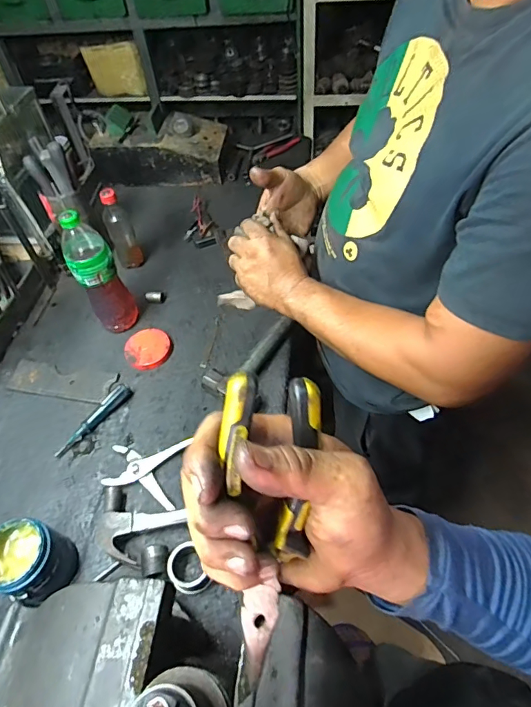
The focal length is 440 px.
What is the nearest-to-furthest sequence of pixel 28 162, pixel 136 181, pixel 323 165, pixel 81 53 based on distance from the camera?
pixel 323 165 → pixel 28 162 → pixel 136 181 → pixel 81 53

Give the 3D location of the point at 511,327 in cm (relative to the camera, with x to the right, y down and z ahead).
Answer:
(23.3, -2.4, 41.9)

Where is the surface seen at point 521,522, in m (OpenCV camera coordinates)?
(1.076, 0.713, 1.866)

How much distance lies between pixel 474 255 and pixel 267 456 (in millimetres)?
321

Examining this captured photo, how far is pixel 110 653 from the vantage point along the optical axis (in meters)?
0.367

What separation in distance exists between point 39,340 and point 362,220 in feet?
2.391

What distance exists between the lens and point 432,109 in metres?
0.460

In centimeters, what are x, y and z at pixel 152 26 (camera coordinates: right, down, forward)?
(-46.4, -133.8, 181.1)

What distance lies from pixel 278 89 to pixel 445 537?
2192 mm

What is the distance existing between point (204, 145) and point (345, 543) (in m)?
1.228

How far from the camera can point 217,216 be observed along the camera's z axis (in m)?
1.145

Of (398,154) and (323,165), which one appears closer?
(398,154)

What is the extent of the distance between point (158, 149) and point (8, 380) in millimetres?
712

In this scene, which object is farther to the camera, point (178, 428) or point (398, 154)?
point (178, 428)

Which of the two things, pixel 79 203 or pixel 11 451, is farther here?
pixel 79 203

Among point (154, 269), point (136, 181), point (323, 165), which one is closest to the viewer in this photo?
point (323, 165)

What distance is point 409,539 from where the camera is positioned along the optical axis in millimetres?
264

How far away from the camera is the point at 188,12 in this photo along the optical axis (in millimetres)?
1752

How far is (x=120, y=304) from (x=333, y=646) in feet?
2.355

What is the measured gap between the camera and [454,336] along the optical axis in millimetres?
461

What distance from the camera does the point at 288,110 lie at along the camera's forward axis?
2.131 m

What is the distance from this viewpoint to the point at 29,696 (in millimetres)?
383

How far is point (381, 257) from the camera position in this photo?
557 mm
